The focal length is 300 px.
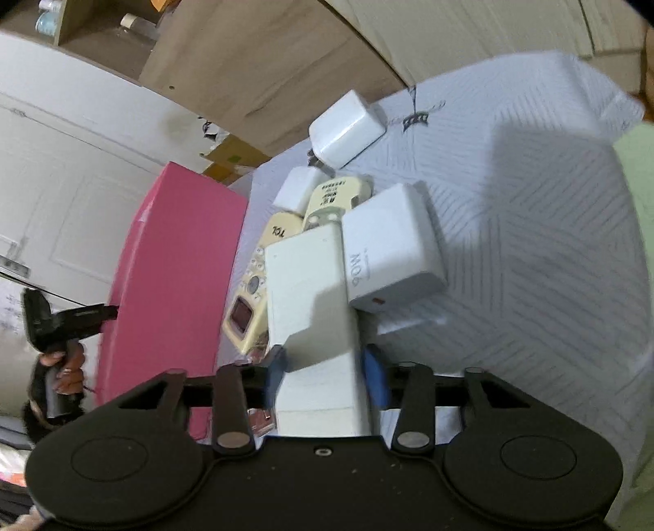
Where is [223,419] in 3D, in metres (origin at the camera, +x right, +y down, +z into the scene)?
(-0.023, 0.032, 0.065)

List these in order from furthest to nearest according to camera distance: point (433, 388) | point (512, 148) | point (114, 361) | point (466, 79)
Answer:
point (114, 361) → point (466, 79) → point (512, 148) → point (433, 388)

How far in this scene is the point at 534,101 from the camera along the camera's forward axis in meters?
0.128

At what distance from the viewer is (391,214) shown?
155 mm

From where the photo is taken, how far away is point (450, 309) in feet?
0.470

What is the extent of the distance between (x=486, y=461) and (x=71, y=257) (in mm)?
1586

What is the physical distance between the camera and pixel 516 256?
0.124 meters

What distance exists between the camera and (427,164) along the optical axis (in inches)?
7.04

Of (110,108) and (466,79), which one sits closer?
(466,79)

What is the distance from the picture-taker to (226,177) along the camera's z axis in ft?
5.237

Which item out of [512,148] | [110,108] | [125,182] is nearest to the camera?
[512,148]

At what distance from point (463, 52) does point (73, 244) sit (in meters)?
1.597

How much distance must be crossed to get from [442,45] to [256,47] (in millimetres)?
353

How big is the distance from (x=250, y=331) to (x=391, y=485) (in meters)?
0.210

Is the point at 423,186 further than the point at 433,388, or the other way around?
the point at 423,186

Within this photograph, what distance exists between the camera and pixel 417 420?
0.064 m

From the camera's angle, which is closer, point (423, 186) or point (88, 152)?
point (423, 186)

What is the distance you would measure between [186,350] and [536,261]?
0.298 m

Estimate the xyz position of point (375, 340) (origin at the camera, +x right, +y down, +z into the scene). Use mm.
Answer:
(30, 32, 170)

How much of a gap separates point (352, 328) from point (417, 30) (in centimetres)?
50.3

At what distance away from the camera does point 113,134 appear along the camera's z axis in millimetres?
1200

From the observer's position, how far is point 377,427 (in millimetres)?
138

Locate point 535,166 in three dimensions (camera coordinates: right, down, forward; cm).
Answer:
(11.4, -6.3, 12.4)
